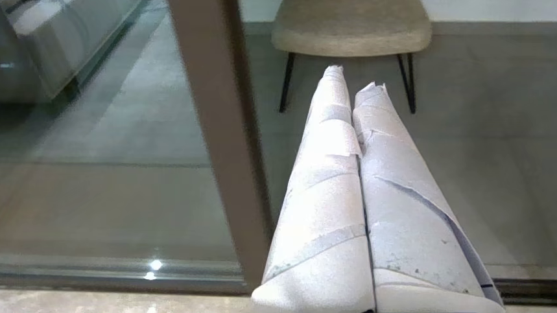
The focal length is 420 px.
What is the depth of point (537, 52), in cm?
213.7
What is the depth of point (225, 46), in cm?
67.5
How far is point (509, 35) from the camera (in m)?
2.249
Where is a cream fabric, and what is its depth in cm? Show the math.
Position in the image: (338, 21)
Edge pixels: (275, 20), (428, 18)
Apparent size = sqrt((428 - 275)^2 + (20 - 18)^2) = 153 px
True size: about 62.0 cm
Distance from the camera = focal length * true size / apparent size = 420 * 62.0 / 153 = 170.2 cm
